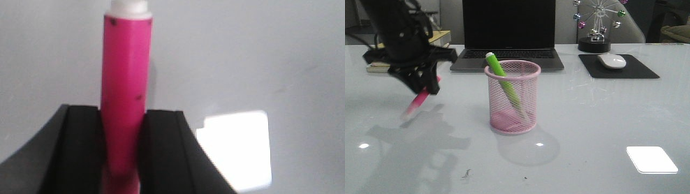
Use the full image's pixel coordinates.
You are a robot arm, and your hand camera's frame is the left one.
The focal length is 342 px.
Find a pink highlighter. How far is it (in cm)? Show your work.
Pixel: (126, 94)
Opposite edges: (102, 119), (142, 120)
Size in the image = √((142 − 102)² + (120 − 119)²) = 40 px
Physical size ≈ 1.2 cm
Distance = focal length × physical size / size in the image = 342 × 1.2 / 40 = 10.3 cm
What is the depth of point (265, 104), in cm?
16.7
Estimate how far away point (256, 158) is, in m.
0.17
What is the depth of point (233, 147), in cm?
16.7
